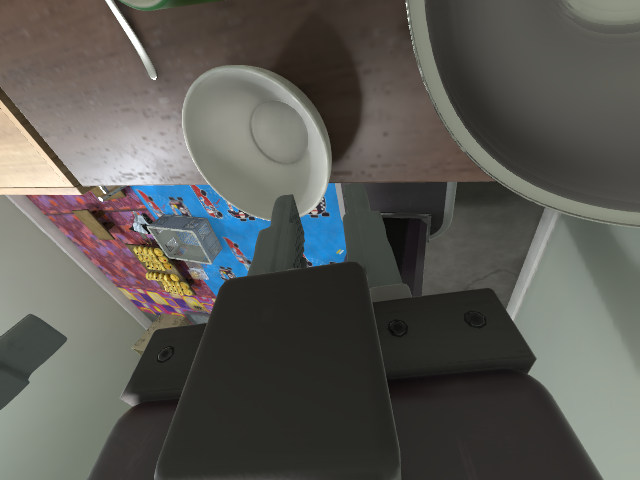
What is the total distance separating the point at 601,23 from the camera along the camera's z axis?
7.15 inches

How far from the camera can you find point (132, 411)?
63 mm

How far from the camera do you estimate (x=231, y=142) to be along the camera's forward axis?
0.309 metres

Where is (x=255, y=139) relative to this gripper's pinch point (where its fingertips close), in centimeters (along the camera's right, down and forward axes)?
(-7.5, -9.8, 15.9)

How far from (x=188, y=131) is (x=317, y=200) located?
142mm

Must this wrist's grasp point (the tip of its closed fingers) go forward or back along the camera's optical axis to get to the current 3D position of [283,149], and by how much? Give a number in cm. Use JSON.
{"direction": "forward", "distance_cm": 15.7}

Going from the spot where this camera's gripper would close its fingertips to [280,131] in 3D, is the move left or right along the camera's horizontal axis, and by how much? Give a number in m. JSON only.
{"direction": "left", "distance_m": 0.045}

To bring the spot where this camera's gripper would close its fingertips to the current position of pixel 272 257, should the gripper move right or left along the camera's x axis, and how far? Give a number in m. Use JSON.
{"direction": "left", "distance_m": 0.021}

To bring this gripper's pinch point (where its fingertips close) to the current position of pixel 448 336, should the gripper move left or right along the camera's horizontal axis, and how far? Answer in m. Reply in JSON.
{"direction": "right", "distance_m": 0.027}

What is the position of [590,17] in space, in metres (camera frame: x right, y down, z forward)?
(0.178, -0.146, 0.182)

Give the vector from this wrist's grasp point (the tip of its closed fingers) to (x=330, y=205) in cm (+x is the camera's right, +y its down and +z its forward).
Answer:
(5.0, -15.4, 121.6)

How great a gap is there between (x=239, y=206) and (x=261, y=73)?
0.474ft

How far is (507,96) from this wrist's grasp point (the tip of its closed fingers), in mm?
144

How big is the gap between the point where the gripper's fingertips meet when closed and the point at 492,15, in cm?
16.2

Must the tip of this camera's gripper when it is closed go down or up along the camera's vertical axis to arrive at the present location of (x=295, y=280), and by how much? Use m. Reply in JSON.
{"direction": "down", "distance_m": 0.025}

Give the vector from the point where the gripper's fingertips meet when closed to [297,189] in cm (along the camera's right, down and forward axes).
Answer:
(-2.7, -4.1, 15.7)

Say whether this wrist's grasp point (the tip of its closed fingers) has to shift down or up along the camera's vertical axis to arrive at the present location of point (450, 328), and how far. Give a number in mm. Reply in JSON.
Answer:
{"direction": "down", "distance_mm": 37}

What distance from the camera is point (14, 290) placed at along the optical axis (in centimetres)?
230.6

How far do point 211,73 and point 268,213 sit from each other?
14.1 centimetres

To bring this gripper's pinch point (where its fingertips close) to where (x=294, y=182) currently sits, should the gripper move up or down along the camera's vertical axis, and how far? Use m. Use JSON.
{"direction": "up", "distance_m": 0.049}
